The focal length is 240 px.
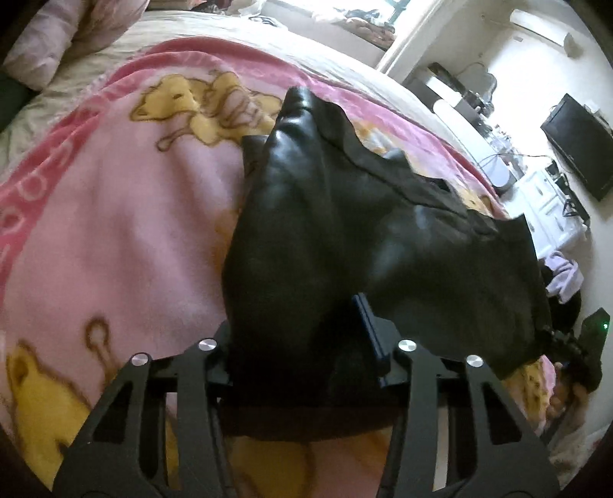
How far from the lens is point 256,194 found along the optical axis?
0.397ft

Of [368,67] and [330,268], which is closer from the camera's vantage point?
[330,268]

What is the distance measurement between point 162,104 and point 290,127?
6.86 inches

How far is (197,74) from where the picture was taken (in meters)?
0.259

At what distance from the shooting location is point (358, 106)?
0.421 metres

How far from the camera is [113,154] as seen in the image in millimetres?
140

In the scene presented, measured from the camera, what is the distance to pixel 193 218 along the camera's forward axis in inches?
5.67

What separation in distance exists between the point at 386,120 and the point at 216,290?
486 mm

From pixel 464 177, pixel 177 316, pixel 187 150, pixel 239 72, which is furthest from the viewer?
pixel 464 177

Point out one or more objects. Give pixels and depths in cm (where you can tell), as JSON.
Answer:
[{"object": "white dresser", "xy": [547, 199]}, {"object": "black leather garment", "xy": [326, 214], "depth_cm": 14.0}, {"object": "dark TV", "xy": [577, 146]}, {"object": "pink blanket", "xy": [115, 199], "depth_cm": 12.4}, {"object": "pink pillow", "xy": [58, 42]}]

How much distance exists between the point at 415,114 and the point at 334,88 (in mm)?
466

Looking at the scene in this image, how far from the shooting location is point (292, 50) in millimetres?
609

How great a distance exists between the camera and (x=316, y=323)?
4.21 inches

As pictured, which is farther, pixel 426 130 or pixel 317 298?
pixel 426 130

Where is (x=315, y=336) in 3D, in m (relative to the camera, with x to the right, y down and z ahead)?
(0.004, 0.043, 0.104)

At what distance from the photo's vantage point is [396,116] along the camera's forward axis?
498 mm

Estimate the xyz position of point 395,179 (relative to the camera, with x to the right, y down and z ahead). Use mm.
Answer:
(95, -70, 232)

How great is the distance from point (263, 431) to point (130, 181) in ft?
0.602
